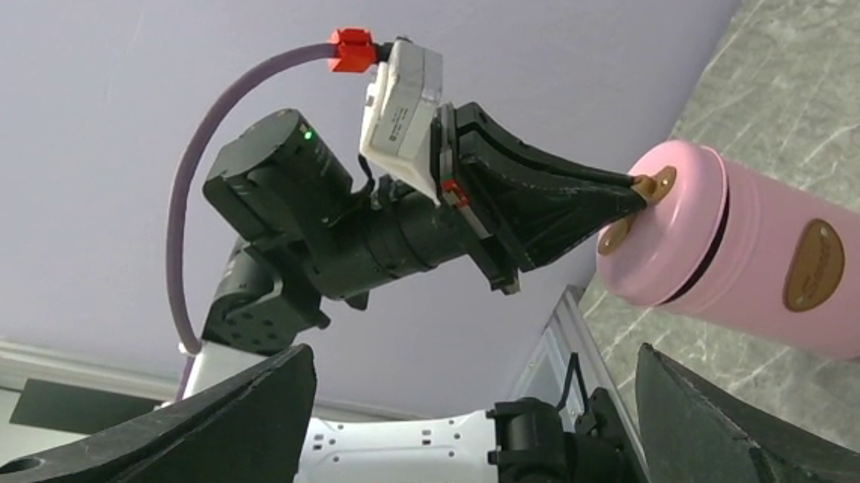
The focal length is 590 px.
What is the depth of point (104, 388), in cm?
82.9
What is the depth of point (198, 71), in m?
0.638
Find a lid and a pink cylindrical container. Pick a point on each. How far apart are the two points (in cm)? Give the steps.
Lid: pixel (664, 247), depth ≈ 34.2 cm
Pink cylindrical container: pixel (741, 252), depth ≈ 33.9 cm
Difference across the image ≈ 4.3 cm
Depth difference = 34.2 - 33.9 = 0.3 cm
Total distance = sqrt(difference across the image^2 + depth difference^2) = sqrt(4.3^2 + 0.3^2) = 4.3 cm
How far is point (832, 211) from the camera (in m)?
0.369
